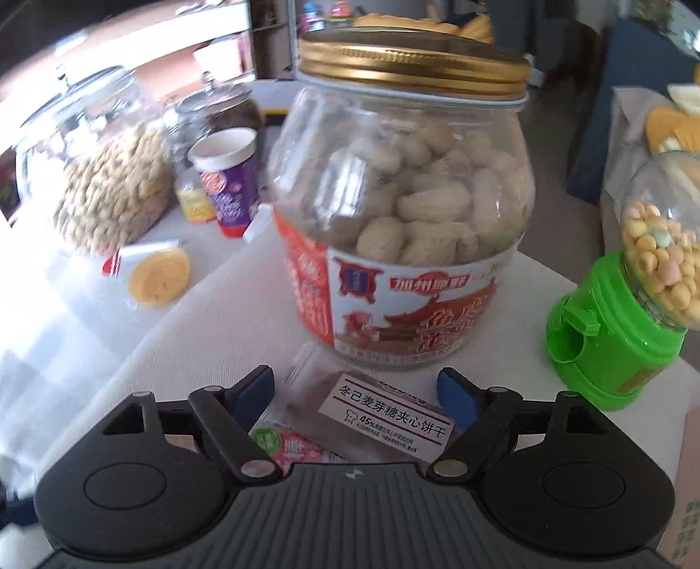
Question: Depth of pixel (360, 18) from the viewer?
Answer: I'd estimate 1.041 metres.

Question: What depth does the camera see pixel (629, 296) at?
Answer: Maybe 0.112 metres.

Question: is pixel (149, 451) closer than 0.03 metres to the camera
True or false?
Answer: False

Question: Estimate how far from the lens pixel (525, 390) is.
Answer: Around 0.150 metres.

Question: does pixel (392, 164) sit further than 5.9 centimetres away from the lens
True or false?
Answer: True

